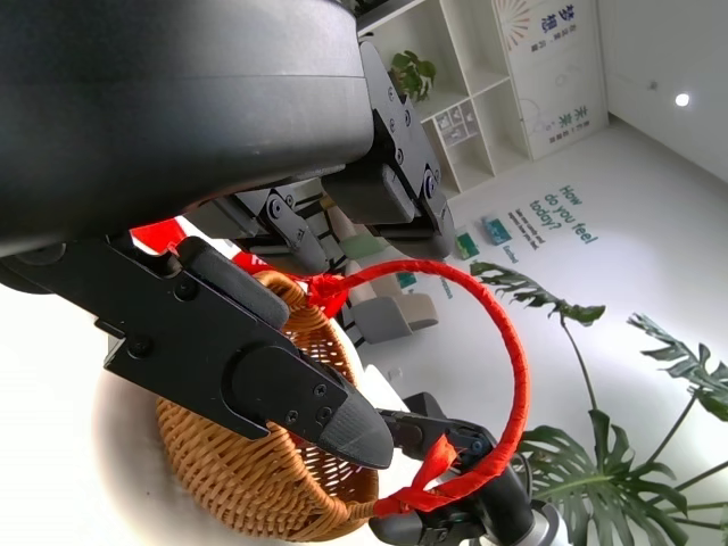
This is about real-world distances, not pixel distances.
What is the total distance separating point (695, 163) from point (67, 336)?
390.8cm

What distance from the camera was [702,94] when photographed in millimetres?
2800

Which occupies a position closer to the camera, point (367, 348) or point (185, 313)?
point (185, 313)

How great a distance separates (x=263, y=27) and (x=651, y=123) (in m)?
4.138

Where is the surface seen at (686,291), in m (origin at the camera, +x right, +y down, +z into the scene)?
(1.898, 0.113, 2.680)

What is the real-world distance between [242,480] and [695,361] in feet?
7.238

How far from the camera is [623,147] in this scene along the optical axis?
142.87 inches

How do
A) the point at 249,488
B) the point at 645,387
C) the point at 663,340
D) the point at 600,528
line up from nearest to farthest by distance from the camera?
the point at 249,488, the point at 600,528, the point at 663,340, the point at 645,387

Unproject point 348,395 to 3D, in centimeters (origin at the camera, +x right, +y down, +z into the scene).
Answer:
(-0.6, 3.4, 12.5)

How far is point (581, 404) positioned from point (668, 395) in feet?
1.428

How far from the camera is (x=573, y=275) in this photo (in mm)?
3101

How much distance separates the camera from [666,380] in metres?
2.450

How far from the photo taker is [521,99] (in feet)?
12.208

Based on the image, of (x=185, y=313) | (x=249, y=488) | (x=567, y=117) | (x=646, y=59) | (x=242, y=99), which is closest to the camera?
(x=242, y=99)

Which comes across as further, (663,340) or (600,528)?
(663,340)

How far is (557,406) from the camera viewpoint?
8.607 ft

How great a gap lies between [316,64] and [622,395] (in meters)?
2.906

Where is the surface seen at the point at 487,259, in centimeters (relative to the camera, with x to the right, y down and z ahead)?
(92.2, -10.3, 355.0)

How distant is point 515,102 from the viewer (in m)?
3.742

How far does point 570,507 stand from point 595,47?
3.536 m

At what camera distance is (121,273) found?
0.278ft

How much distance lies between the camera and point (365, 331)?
311.5 centimetres

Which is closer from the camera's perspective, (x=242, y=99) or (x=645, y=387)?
(x=242, y=99)
